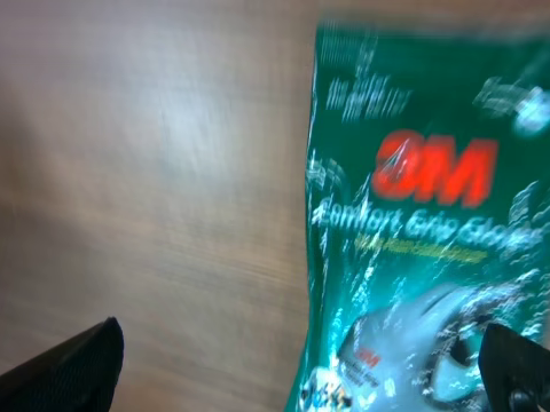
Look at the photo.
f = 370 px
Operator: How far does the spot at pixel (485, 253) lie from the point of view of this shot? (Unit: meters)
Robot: Depth: 0.180 m.
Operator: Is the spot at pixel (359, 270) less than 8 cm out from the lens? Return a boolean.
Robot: False
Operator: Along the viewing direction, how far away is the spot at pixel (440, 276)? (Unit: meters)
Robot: About 0.184 m.
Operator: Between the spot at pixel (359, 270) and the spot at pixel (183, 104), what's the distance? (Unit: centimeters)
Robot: They're about 14.8 cm apart.
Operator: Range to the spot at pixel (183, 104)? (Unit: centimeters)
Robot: It's roughly 23.9 cm from the lens.
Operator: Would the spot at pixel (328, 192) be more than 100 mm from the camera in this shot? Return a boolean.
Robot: True
